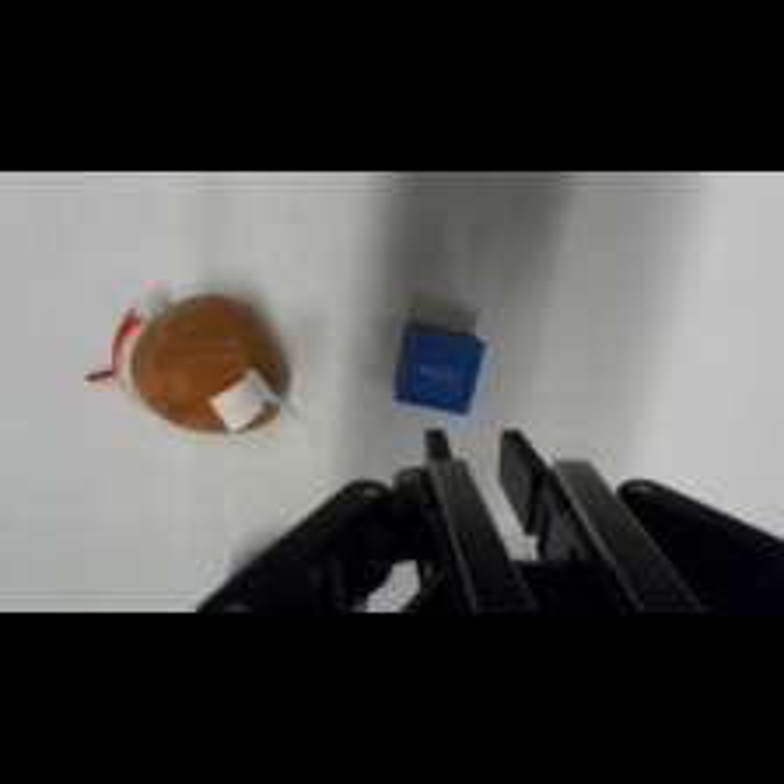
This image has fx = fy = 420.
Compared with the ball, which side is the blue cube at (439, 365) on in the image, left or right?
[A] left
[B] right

B

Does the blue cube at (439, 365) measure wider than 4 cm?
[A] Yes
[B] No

A

